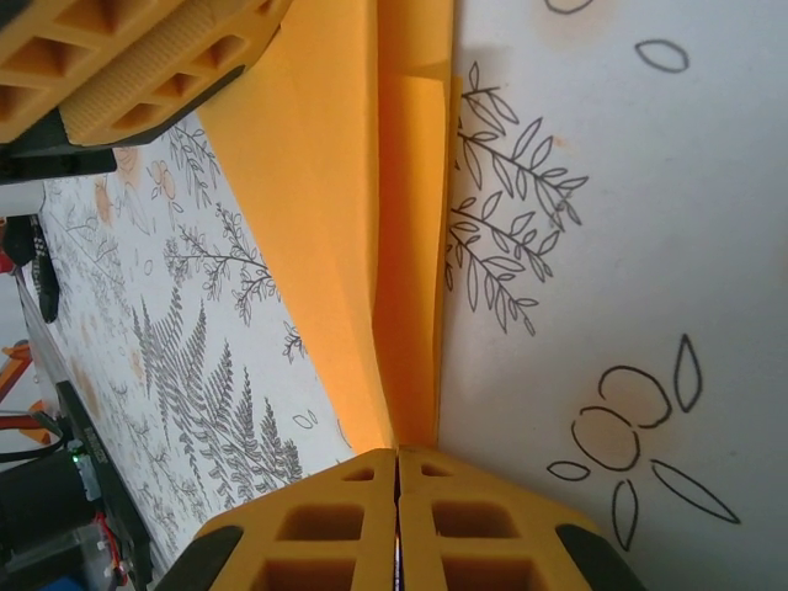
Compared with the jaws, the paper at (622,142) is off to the right.
